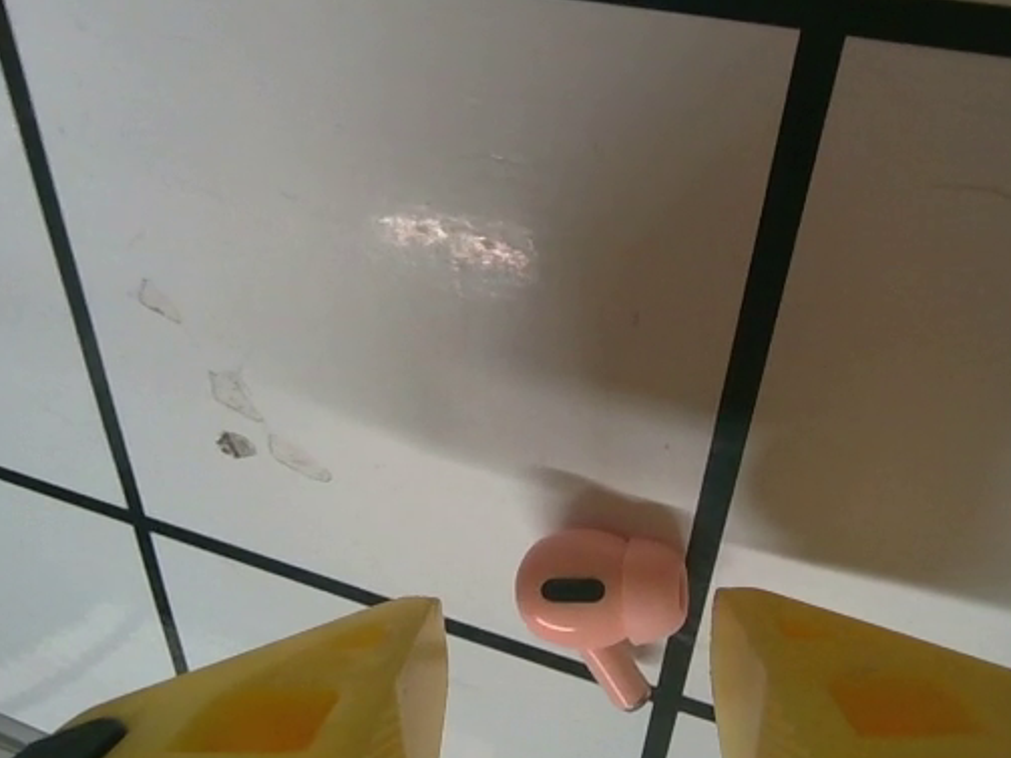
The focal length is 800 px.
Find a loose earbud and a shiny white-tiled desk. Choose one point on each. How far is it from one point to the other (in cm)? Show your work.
Loose earbud: at (599, 592), depth ≈ 10.1 cm
Shiny white-tiled desk: at (417, 153), depth ≈ 9.0 cm
Offset across the image ≈ 5.7 cm
Depth offset = 10.1 − 9.0 = 1.1 cm
Distance = √(offset across the image² + depth offset²) = √(5.7² + 1.1²) = 5.8 cm
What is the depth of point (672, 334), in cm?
9.1
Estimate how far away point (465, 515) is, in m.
0.117
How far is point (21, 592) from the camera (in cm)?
17.5
